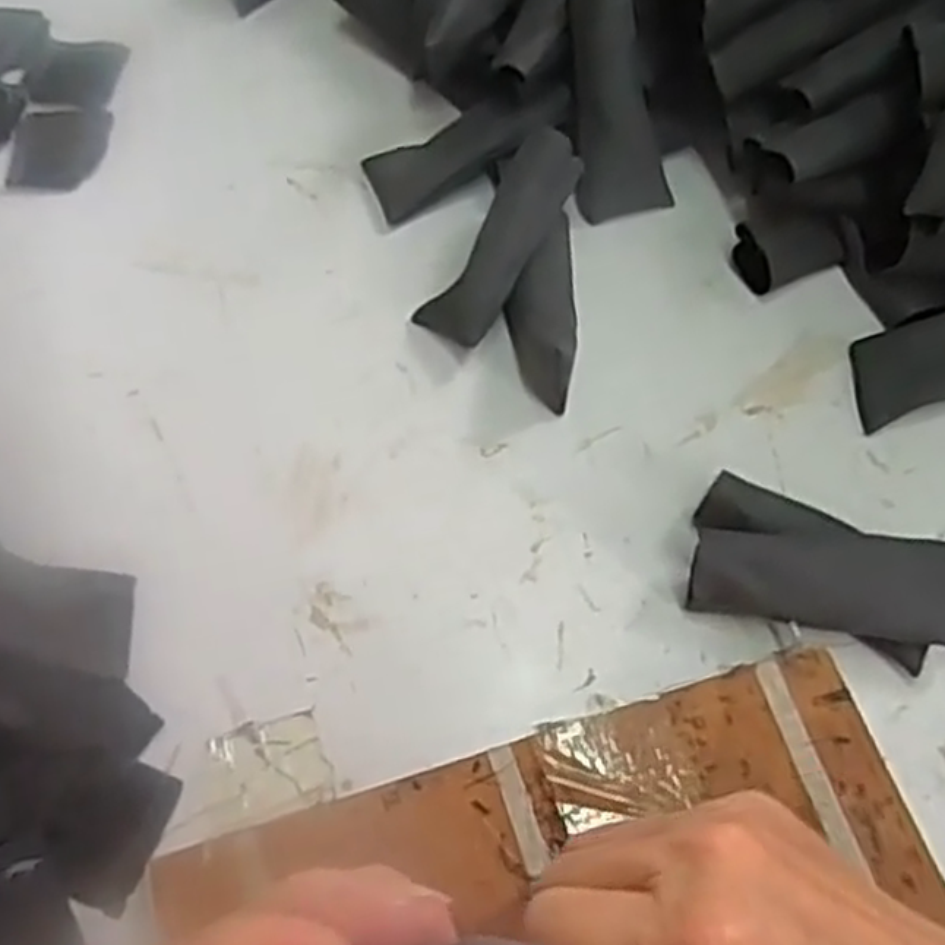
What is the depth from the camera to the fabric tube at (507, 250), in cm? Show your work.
Edges: (567, 138), (443, 338)
Actual span parallel to the image plane ≈ 11.0 cm
Span in pixels = √((567 - 443)² + (338 - 138)²) = 235 px
Focal length ≈ 1040 px
Depth = focal length · actual span / span in pixels = 1040 · 11.0 / 235 = 48.7 cm
